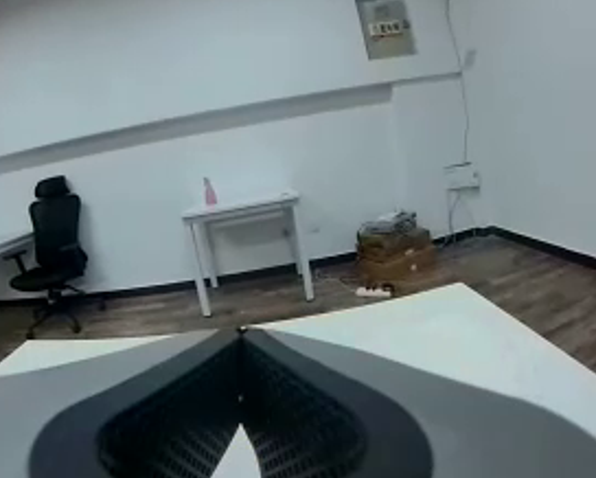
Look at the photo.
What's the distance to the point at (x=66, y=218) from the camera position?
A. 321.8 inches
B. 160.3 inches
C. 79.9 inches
C.

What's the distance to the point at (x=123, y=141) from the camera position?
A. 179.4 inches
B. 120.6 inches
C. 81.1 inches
C.

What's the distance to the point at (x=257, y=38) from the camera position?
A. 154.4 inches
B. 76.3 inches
B.

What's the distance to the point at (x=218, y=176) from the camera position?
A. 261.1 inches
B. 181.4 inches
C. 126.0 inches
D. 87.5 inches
D.

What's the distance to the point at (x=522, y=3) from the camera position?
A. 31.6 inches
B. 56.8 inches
B.

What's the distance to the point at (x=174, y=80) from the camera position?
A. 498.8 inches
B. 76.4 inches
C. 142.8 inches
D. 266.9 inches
B.

